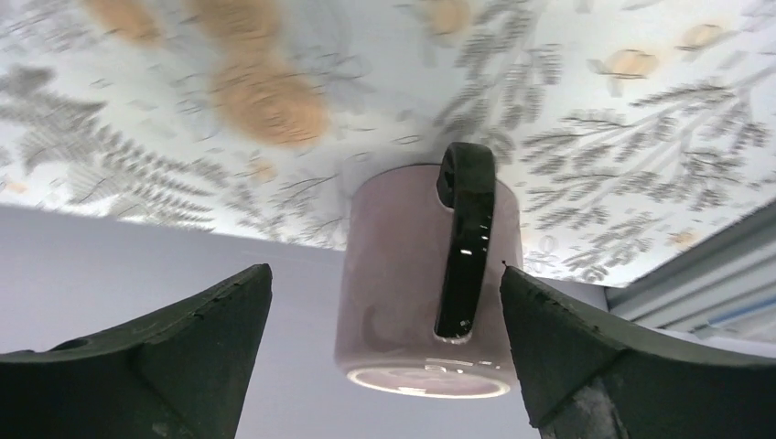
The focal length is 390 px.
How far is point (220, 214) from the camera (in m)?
0.235
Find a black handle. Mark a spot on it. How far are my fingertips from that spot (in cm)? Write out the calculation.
Where the fingertips would meet: pixel (384, 273), depth ≈ 14.9 cm
Black handle: pixel (467, 173), depth ≈ 12.6 cm
Ahead = object depth - fingertip depth = 12.6 - 14.9 = -2.3 cm
Right of the fingertips ≈ 2.7 cm
Down from the fingertips ≈ -3.5 cm
Total distance = sqrt(ahead^2 + right^2 + down^2) = sqrt((-2.3)^2 + 2.7^2 + (-3.5)^2) = 5.0 cm
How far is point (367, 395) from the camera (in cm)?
27.0
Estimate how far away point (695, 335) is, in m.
0.329
